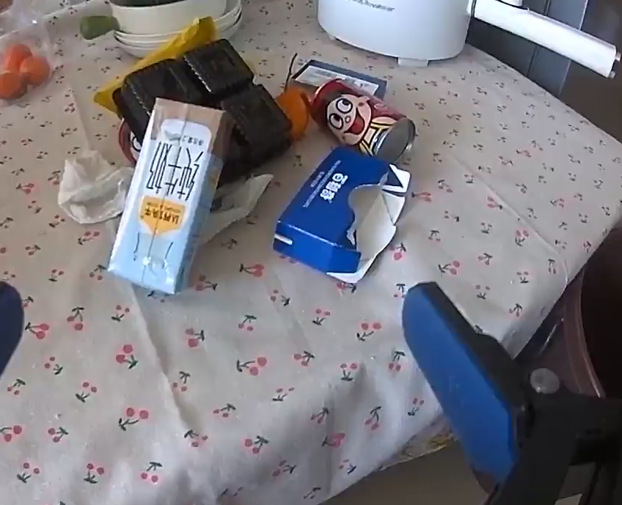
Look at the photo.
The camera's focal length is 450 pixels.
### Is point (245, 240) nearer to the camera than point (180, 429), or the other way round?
Comparing point (180, 429) and point (245, 240), the smaller distance from the camera belongs to point (180, 429).

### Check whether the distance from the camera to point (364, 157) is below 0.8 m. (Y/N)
Y

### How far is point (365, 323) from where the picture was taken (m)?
The scene depth at point (365, 323) is 0.299 m.

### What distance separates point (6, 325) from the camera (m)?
The image puts point (6, 325) at a depth of 0.091 m.

